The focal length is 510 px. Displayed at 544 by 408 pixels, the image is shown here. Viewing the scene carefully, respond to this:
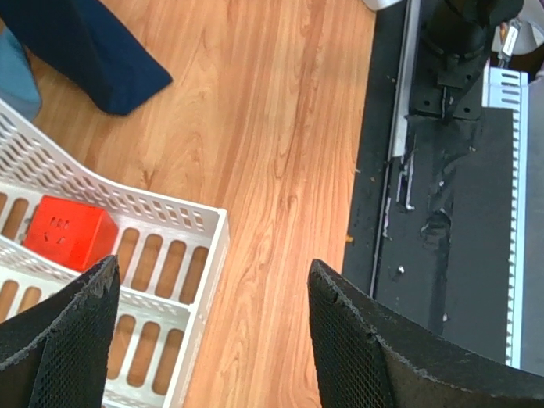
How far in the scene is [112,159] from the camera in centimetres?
51.2

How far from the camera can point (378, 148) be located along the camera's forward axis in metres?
0.540

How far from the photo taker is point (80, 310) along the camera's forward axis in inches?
4.01

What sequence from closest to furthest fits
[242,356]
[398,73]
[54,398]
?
1. [54,398]
2. [242,356]
3. [398,73]

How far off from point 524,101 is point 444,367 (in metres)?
0.549

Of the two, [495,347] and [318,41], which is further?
[318,41]

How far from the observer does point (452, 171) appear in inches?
20.64

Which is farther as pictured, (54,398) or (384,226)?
(384,226)

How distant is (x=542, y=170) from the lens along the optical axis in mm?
530

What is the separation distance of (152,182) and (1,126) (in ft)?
0.574

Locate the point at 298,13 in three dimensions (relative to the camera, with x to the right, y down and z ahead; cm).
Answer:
(2.9, -21.8, 59.0)

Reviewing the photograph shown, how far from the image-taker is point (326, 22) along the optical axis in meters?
0.588

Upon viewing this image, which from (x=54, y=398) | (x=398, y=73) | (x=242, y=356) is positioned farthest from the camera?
(x=398, y=73)

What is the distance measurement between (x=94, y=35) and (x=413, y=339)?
528mm

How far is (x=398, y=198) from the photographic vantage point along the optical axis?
514 millimetres

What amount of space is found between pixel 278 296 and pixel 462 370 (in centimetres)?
40.1

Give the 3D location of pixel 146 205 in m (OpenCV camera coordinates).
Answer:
(-0.110, 0.001, 0.435)

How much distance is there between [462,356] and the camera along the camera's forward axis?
87mm

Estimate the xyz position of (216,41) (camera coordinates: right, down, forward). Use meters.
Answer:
(-0.064, -0.183, 0.570)

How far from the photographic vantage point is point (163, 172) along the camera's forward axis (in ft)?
1.675

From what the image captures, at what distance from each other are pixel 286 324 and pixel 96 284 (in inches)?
14.26

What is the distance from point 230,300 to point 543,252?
0.966 feet

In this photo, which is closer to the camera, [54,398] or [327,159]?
[54,398]
